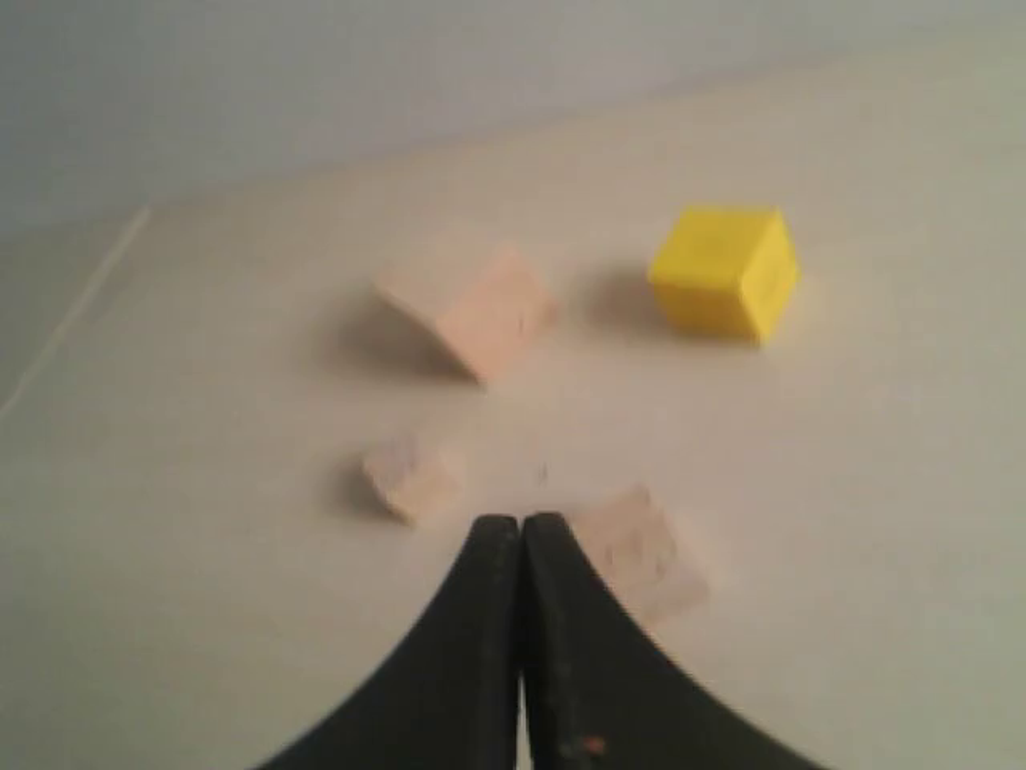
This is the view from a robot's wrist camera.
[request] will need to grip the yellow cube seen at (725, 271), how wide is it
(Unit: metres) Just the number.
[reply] 0.097
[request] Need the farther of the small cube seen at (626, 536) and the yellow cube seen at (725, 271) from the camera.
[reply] yellow cube
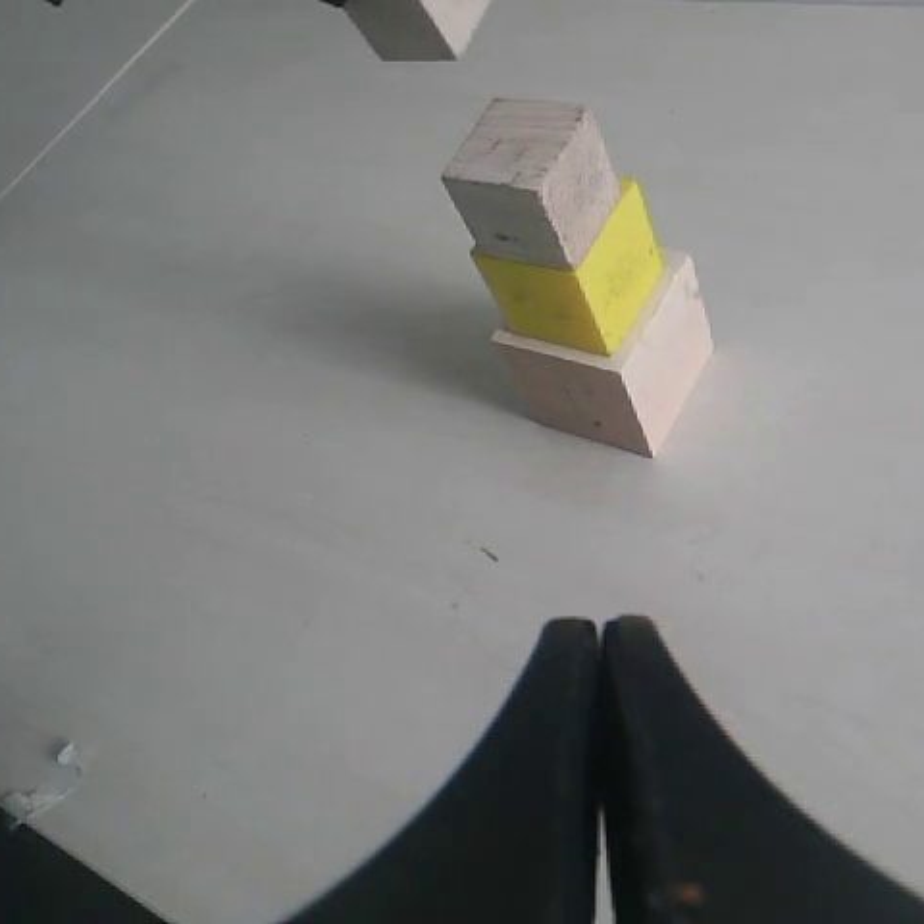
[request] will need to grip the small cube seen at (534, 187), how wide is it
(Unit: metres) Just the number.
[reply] 0.076
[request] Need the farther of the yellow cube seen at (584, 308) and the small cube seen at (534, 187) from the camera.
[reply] yellow cube
